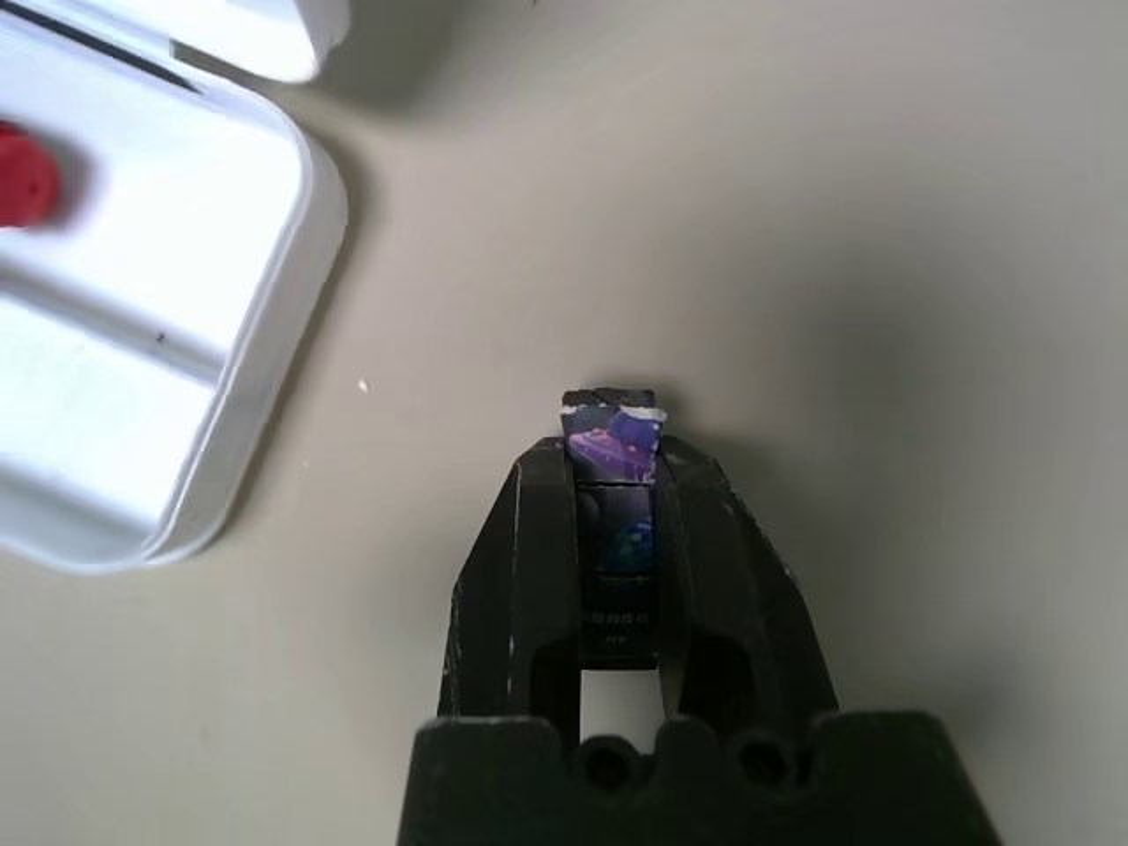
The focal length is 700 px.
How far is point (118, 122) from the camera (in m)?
0.127
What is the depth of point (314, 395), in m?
0.128
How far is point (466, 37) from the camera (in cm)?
12.8
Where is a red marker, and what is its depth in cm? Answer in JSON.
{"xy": [29, 171], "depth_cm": 12.1}
